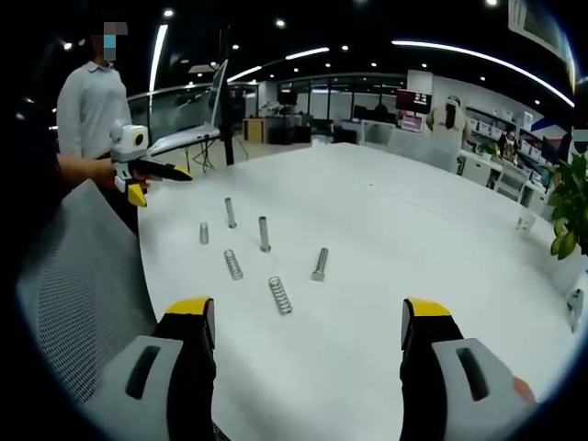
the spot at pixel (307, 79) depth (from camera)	457.1 cm
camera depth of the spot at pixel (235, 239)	33.1 cm
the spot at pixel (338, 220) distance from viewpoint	38.9 cm
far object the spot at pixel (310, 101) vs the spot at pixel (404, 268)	the spot at pixel (310, 101)
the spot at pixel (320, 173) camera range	65.9 cm
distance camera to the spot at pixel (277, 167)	71.3 cm
